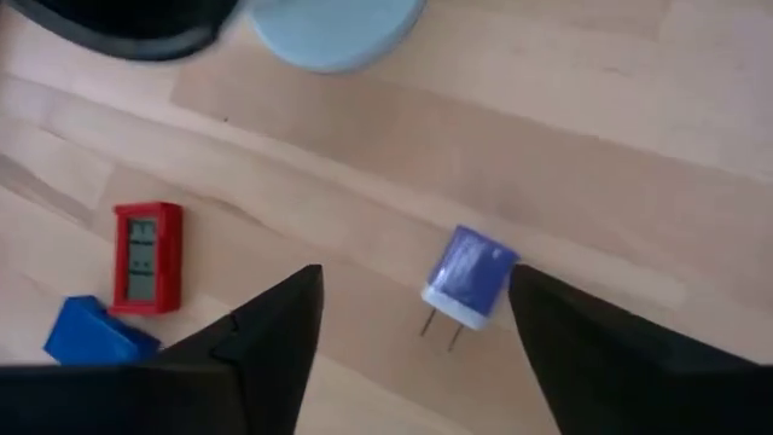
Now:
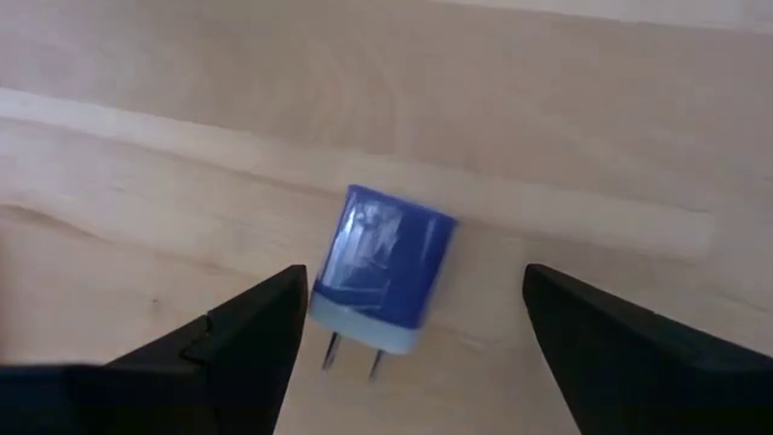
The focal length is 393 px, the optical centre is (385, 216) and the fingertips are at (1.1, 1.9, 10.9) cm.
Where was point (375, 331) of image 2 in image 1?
[461, 312]
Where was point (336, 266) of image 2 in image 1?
[444, 270]
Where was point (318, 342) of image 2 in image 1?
[420, 315]
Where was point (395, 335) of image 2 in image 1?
[473, 317]
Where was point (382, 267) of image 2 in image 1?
[471, 275]
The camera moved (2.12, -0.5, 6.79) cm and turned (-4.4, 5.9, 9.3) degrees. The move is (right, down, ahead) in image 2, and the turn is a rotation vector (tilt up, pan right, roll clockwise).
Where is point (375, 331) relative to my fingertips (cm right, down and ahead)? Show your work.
Same point in image 1: (461, 312)
Lens distortion: small
With the camera's turn undone = (461, 312) rotated by (4.4, -5.9, -9.3) degrees = (431, 270)
Shift in y = 270 − 331 = -61 px
Pixels from centre = 270 − 216 = 54 px
Depth = (focal length × move down − pixels from centre × move ahead) / shift = (393 × (-0.5) − 54 × 6.79) / (-61) = (-196.5 − 366.66) / (-61) = -563.16 / (-61) = 9.2 cm
Right of the camera = (x − centre x) × depth / focal length = (375 − 385) × 9.2 / 393 = -0.2 cm
Down from the camera = (y − centre y) × depth / focal length = (331 − 216) × 9.2 / 393 = 2.7 cm
Offset = (right, down, depth) − fingertips = (-0.2, 2.7, 9.2) − (1.1, 1.9, 10.9) = (-1.3, 0.8, -1.7) cm
Between the fingers? yes
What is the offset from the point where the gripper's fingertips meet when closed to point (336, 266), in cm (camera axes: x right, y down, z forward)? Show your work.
Same point in image 1: (444, 270)
Lens distortion: small
With the camera's turn undone = (444, 270) rotated by (4.4, -5.9, -9.3) degrees = (408, 232)
Shift in x = 408 − 336 = 72 px
Pixels from centre = 408 − 385 = 23 px
Depth = (focal length × move right − pixels from centre × move ahead) / shift = (393 × 2.12 − 23 × 6.79) / 72 = (833.16 − 156.17) / 72 = 676.99 / 72 = 9.4 cm
Right of the camera = (x − centre x) × depth / focal length = (336 − 385) × 9.4 / 393 = -1.2 cm
Down from the camera = (y − centre y) × depth / focal length = (266 − 216) × 9.4 / 393 = 1.2 cm
Offset = (right, down, depth) − fingertips = (-1.2, 1.2, 9.4) − (1.1, 1.9, 10.9) = (-2.3, -0.7, -1.5) cm
Between the fingers? maybe
